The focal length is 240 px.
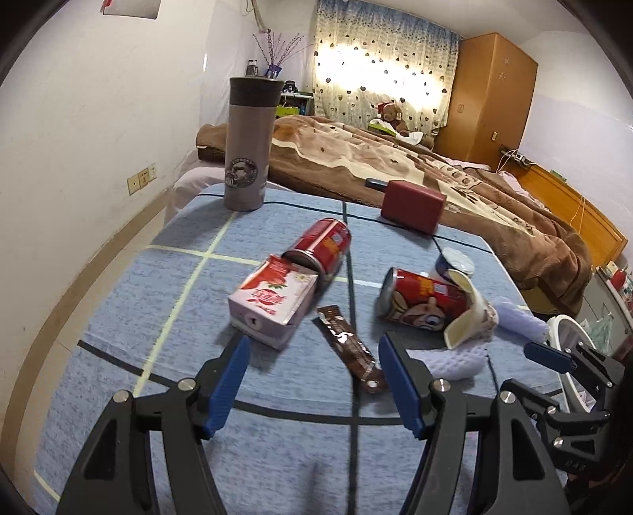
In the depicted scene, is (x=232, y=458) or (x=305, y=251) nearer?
(x=232, y=458)

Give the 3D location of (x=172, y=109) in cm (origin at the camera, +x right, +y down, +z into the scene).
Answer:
(-82.9, -96.5, 101.6)

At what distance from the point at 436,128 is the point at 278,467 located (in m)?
2.899

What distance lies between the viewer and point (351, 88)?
6.446 feet

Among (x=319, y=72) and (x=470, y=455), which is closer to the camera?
(x=470, y=455)

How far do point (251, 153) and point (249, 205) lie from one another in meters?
0.081

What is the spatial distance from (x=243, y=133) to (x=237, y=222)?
123mm

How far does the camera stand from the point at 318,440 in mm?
140

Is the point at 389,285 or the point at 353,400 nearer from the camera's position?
the point at 353,400

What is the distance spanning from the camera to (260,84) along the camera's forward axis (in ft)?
0.745

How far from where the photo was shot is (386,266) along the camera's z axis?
301 mm

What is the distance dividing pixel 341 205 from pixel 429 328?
0.263 m

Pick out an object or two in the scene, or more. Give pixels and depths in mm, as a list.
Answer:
- pink milk carton (273, 305): 181 mm
- dark red box (414, 204): 359 mm
- crushed paper cup (469, 317): 178 mm
- blue checked tablecloth (131, 317): 179 mm
- brown blanket (396, 158): 960 mm
- brown snack wrapper (348, 348): 195 mm

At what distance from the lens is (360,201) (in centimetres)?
55.3

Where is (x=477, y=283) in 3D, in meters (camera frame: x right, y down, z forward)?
(0.249, 0.015, 0.309)

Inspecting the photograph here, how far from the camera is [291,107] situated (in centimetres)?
188.5

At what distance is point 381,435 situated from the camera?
14.6 centimetres

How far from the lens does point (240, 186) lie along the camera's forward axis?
321 mm
